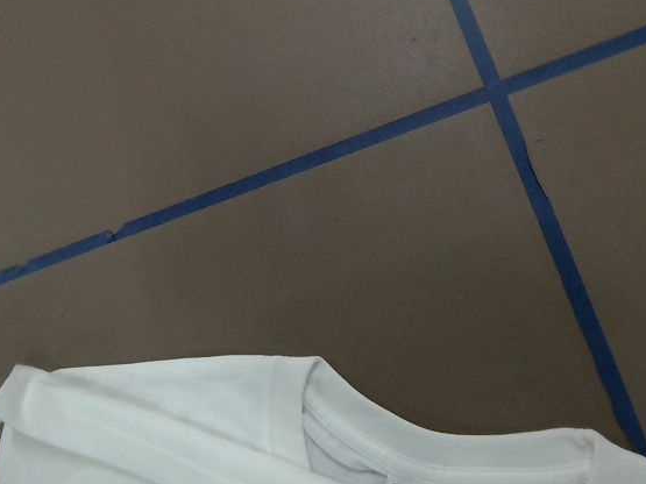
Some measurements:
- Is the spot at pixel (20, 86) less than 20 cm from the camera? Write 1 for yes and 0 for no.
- 0
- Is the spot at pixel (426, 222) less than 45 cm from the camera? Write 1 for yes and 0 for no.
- 1
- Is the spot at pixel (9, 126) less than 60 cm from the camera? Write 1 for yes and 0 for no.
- 1
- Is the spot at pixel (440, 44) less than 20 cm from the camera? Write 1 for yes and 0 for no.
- 0
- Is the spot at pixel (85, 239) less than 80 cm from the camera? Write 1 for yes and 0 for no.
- 1
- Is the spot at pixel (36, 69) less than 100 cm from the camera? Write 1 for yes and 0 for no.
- 1
